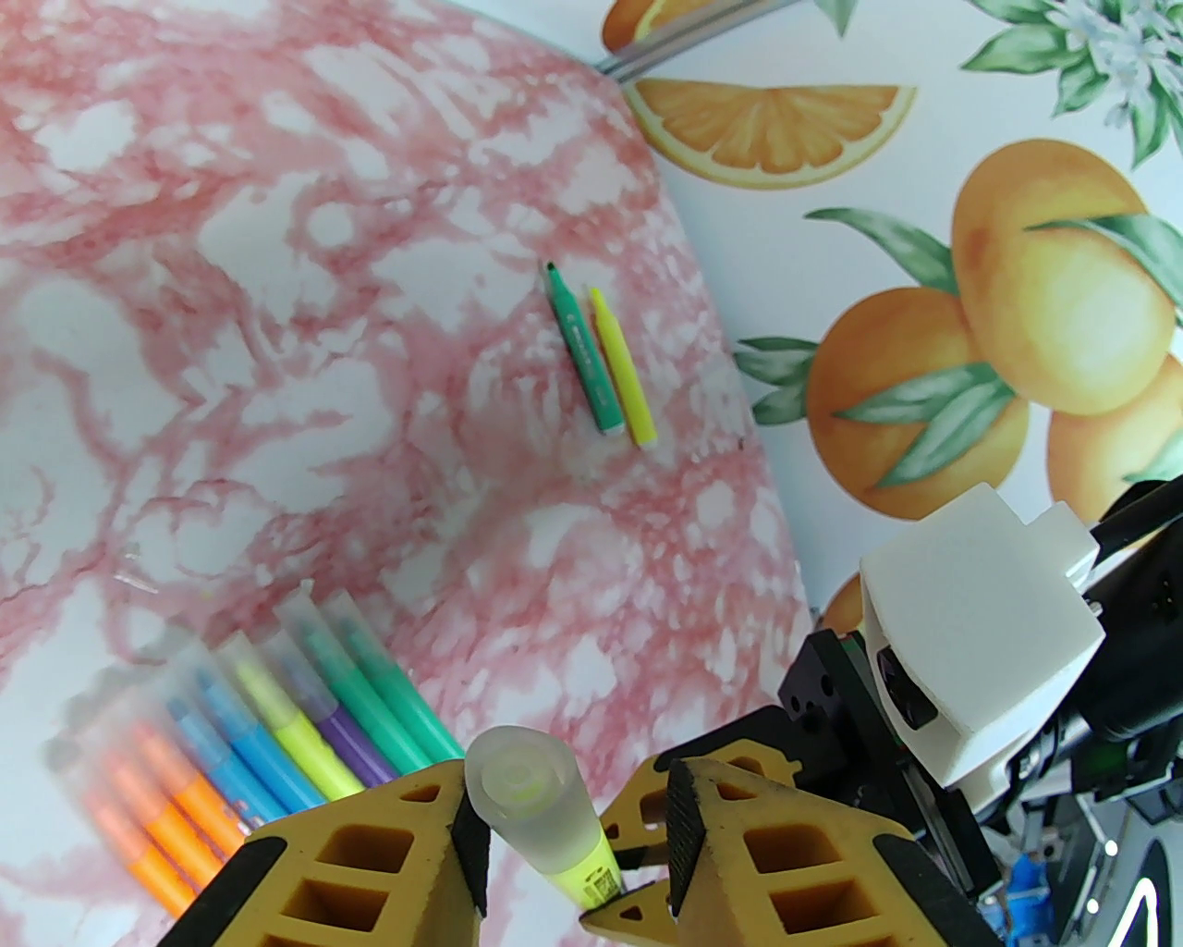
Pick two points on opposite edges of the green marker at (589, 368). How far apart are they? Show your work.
Real size ≈ 12.2 cm
Opposite edges: (550, 263), (615, 434)
Size in the image = √((615 − 550)² + (434 − 263)²) = 183 px
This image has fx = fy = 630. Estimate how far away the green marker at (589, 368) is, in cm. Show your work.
Depth = focal length × real size / size in the image = 630 × 12.2 / 183 = 42.0 cm
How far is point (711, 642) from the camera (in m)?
0.475
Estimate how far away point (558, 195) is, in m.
0.448
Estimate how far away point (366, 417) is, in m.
0.264
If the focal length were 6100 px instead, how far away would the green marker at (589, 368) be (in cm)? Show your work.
Depth = focal length × real size / size in the image = 6100 × 12.2 / 183 = 406.7 cm
